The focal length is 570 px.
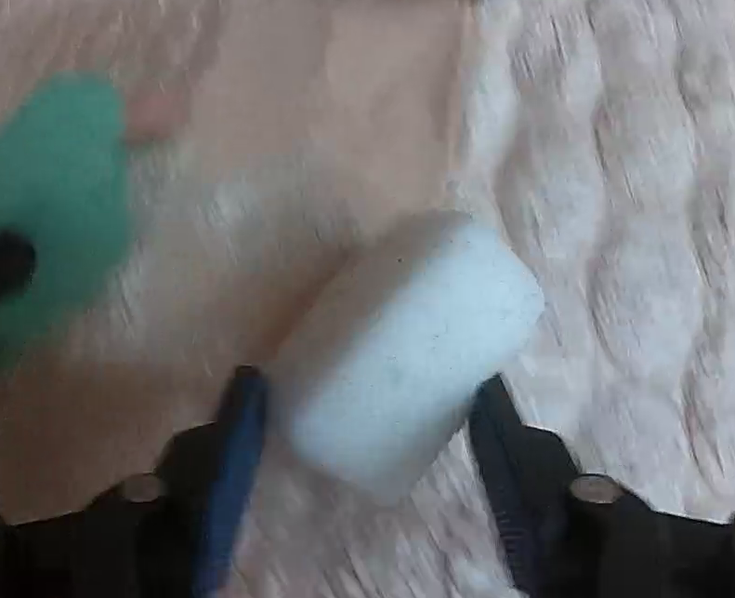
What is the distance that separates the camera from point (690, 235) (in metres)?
0.130

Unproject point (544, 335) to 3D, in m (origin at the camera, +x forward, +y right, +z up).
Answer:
(0.135, 0.043, -0.010)

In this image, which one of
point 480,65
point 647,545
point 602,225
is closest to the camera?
point 647,545

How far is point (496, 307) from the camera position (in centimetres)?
11.0

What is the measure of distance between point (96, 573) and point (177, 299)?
0.380 feet

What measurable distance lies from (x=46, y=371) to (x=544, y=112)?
0.185 m

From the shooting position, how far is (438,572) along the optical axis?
125 millimetres

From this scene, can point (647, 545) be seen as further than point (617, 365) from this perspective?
No

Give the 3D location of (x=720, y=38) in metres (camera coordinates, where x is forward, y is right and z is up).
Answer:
(0.142, 0.113, 0.078)

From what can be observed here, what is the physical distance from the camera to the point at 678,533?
0.076m

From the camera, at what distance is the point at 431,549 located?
12.7 centimetres

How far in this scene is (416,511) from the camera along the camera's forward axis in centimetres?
13.1

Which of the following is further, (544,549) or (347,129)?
(347,129)

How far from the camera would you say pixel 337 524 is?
0.446 ft

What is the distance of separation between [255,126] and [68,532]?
0.144m

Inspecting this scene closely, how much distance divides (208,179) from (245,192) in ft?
0.055

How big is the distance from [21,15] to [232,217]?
0.839ft

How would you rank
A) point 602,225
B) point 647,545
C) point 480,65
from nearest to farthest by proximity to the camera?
point 647,545
point 602,225
point 480,65

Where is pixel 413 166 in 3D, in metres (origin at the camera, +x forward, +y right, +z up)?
(0.160, 0.013, 0.038)

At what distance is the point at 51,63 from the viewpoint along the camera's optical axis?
245mm

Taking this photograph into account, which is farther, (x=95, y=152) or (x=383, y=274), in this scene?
(x=95, y=152)

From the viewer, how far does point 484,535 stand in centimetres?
12.5

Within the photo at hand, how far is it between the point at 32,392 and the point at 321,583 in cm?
12.4
